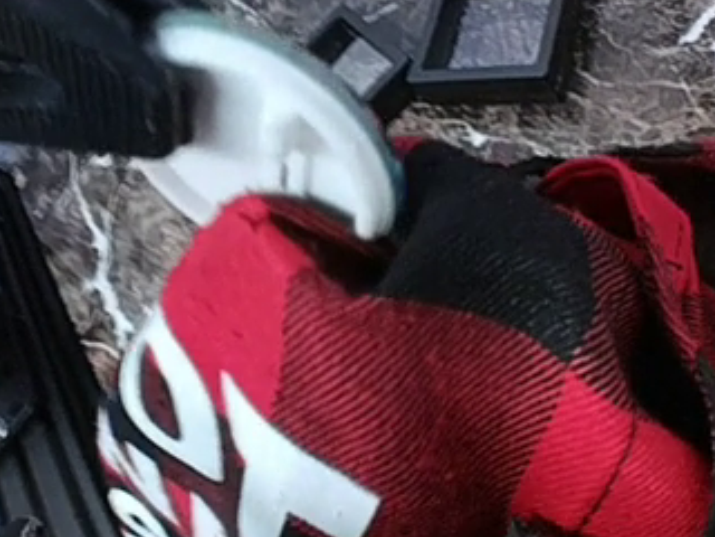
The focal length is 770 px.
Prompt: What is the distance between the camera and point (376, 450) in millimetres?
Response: 84

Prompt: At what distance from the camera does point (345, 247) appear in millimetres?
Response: 92

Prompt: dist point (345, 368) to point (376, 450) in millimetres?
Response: 10

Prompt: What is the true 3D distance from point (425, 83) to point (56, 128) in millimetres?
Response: 252

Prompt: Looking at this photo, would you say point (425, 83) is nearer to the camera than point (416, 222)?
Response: no

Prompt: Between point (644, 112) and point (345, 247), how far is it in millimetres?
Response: 227

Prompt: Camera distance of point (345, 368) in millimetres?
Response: 86

